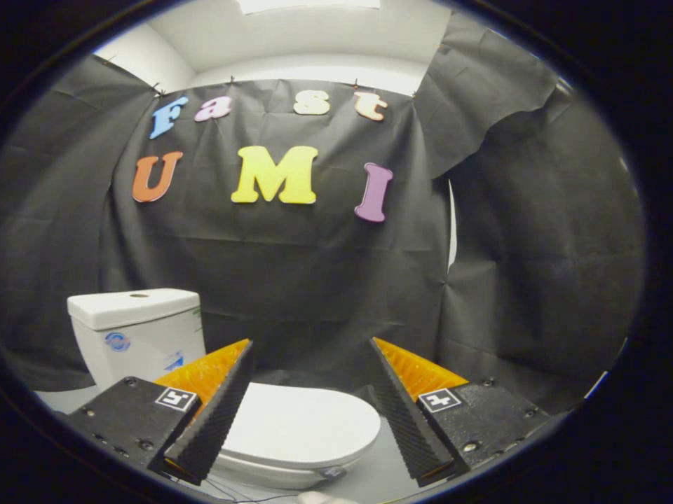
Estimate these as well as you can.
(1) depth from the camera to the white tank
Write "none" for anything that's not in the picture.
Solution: 26.0cm
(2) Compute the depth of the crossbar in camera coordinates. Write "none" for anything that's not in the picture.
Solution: none
